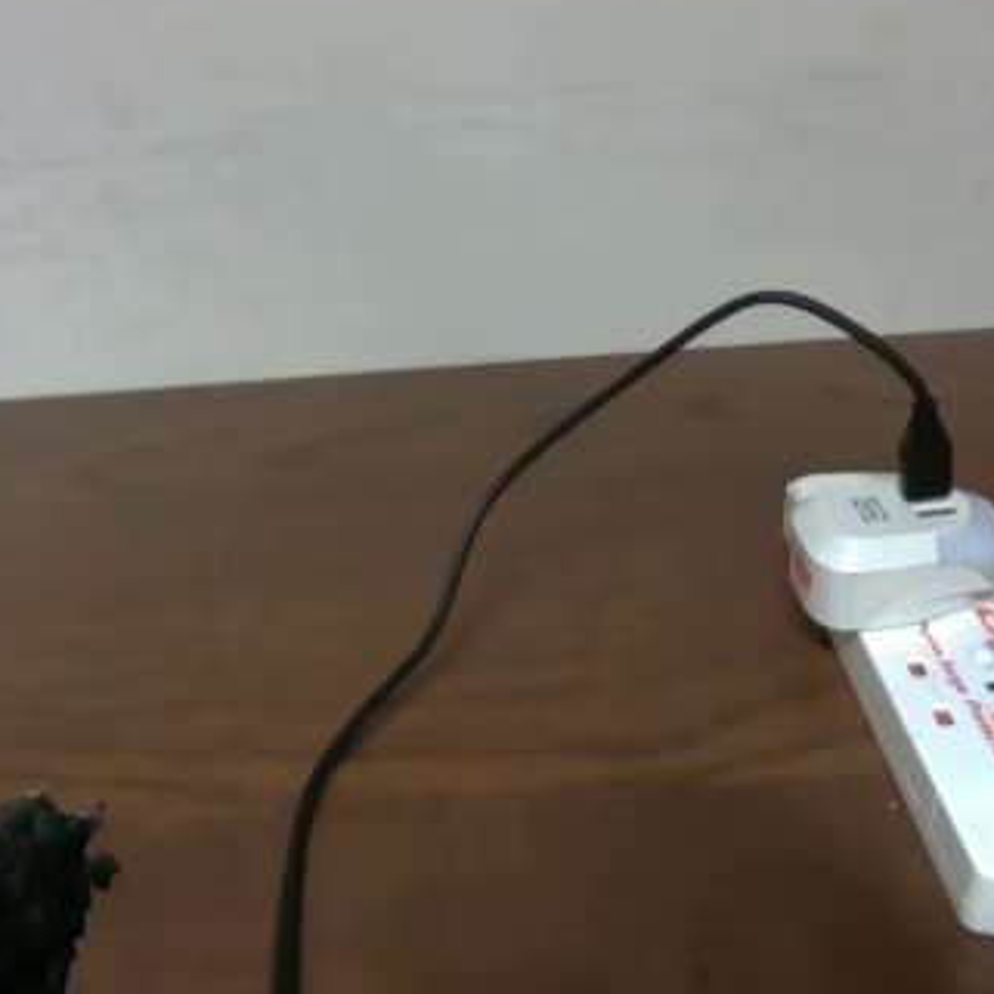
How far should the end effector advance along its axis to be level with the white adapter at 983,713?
7.0in.

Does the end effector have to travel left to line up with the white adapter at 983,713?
Nope.

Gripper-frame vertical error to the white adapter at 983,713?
Down 4.3in.

